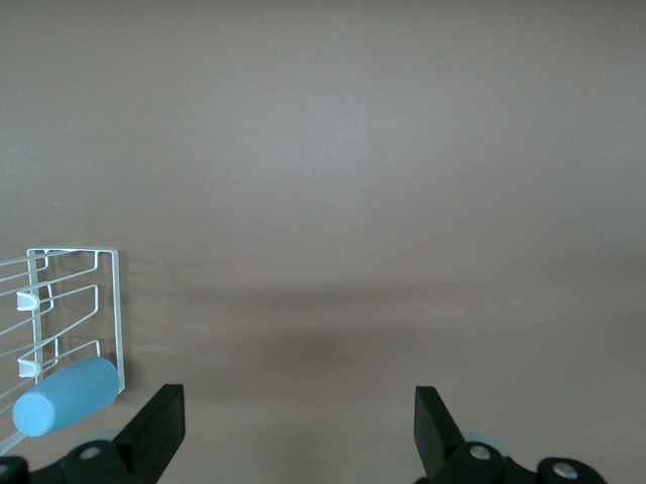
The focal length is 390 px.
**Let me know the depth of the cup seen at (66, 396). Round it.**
19 inches

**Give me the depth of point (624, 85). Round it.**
21 inches

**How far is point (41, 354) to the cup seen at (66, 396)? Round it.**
7 inches

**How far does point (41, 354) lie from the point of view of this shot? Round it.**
24 inches

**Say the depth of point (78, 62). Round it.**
22 inches

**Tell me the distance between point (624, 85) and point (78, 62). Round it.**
30 inches

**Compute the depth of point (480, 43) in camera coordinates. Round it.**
21 inches

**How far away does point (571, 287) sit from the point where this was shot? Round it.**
23 inches

